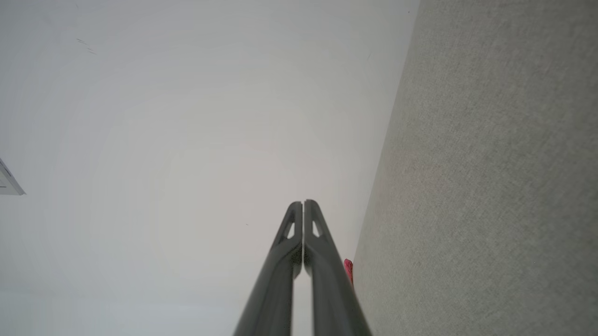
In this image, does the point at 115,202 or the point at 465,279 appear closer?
the point at 465,279

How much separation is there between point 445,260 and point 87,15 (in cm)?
73.0

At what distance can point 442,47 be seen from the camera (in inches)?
9.72

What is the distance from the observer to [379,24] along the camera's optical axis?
457 mm

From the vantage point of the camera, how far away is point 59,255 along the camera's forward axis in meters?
0.769

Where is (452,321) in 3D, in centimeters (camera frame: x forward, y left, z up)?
(21.9, -15.0, -15.1)

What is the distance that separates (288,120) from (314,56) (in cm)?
15.5

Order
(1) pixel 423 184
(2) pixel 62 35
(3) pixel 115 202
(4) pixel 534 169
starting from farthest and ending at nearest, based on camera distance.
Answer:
(3) pixel 115 202 → (2) pixel 62 35 → (1) pixel 423 184 → (4) pixel 534 169

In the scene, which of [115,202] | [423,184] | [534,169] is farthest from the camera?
[115,202]

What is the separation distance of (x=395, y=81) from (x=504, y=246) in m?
0.429

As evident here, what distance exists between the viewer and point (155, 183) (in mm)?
635

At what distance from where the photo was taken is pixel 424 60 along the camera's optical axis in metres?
0.290

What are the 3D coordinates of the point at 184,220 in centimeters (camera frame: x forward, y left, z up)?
(70.2, 34.2, -16.3)

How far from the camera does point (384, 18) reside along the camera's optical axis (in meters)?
0.451

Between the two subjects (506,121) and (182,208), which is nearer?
(506,121)

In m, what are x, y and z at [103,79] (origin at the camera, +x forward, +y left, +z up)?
(0.501, 0.430, 0.196)

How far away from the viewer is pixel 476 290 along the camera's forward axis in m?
0.189

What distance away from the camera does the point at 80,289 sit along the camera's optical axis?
0.855 metres

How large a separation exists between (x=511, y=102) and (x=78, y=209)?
97.5 centimetres

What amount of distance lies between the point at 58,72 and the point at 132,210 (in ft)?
1.287

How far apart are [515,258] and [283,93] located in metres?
0.481

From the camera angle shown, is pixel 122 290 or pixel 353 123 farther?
pixel 122 290

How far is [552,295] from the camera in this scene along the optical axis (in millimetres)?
130
